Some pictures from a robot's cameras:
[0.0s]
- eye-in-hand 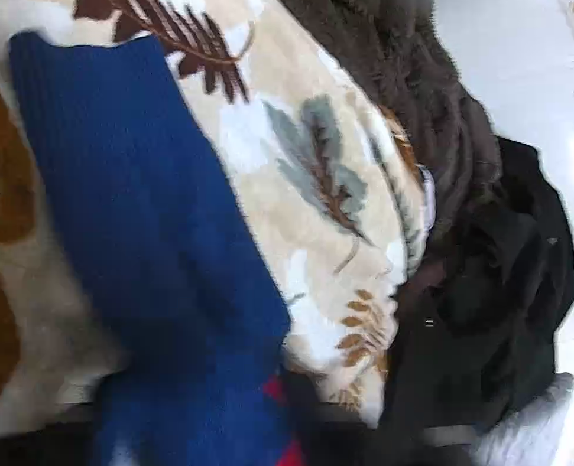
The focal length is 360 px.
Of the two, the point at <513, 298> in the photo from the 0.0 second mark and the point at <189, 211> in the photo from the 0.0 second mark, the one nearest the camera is the point at <189, 211> in the photo from the 0.0 second mark.
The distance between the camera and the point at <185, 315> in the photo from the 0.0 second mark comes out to 11.5 cm.
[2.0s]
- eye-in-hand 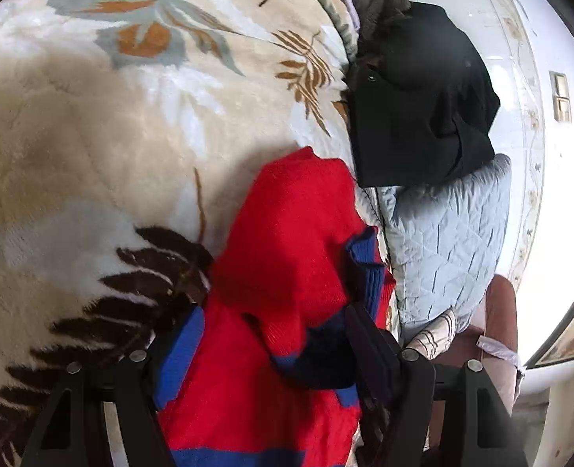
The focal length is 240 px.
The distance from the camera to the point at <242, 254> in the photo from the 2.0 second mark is 12.3 cm.
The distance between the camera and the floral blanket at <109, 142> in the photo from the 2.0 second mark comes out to 7.1 cm.
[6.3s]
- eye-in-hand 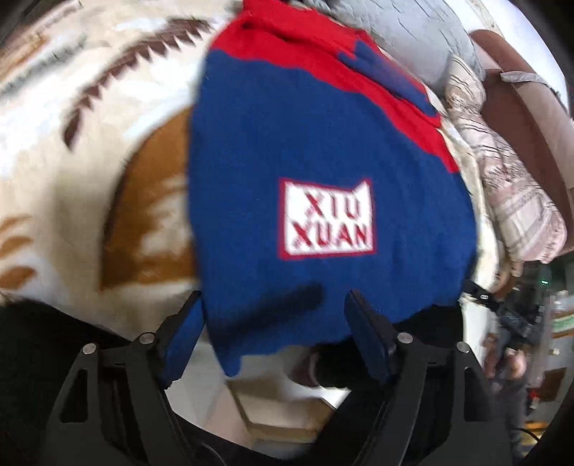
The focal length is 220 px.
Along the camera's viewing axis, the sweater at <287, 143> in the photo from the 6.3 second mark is 13.5 cm out.
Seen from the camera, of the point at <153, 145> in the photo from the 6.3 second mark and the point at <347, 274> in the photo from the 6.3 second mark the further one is the point at <347, 274> in the photo from the 6.3 second mark.
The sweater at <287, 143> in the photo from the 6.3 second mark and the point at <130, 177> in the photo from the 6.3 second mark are 9.9 cm apart.
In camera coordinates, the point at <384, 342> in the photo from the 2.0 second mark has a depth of 8.2 cm.
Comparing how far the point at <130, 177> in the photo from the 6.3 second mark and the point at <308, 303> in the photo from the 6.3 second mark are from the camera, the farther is the point at <308, 303> in the photo from the 6.3 second mark.
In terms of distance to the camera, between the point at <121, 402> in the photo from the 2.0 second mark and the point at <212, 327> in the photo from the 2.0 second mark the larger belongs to the point at <212, 327> in the photo from the 2.0 second mark.
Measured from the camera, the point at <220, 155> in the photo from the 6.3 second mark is 11.9 cm away.
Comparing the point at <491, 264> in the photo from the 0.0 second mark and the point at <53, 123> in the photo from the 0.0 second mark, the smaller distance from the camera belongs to the point at <53, 123> in the photo from the 0.0 second mark.
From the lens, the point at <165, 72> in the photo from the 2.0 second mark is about 8.6 cm away.
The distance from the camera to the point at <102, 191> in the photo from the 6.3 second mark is 9.4 cm.
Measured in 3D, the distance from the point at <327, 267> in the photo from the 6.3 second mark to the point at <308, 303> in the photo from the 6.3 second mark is 2.5 cm.
